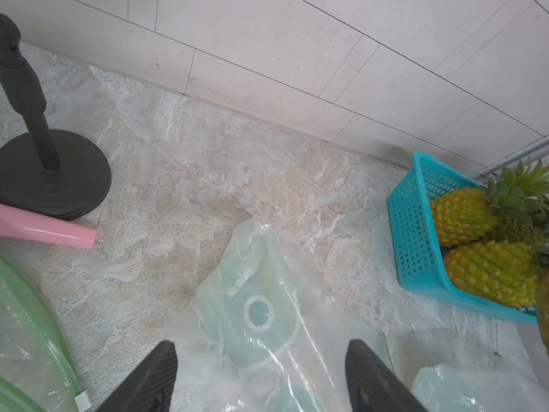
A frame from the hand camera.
### How much reach is still needed along the approach axis to get level with the microphone stand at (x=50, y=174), in meters?
approx. 0.211 meters

### Along the line the hand is pointing, how far ahead of the fingertips does the pink microphone lie, in meters?
approx. 0.157 meters

### side-to-side offset of the pink microphone from fingertips
[meters]
left 0.243 meters

### In which lateral direction, left or right, does the microphone stand sit relative to the gripper?
left

